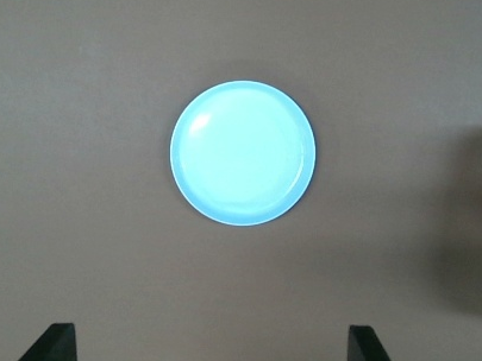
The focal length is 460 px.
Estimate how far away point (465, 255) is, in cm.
61.8
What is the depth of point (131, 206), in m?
0.614
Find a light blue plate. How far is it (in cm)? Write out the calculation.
Pixel: (243, 147)
Opposite edges: (170, 153), (314, 153)
Apparent size = 314 − 170 = 144 px
Physical size ≈ 18.5 cm
Depth = focal length × physical size ÷ apparent size = 460 × 18.5 ÷ 144 = 59.1 cm
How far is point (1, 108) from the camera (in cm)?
60.5
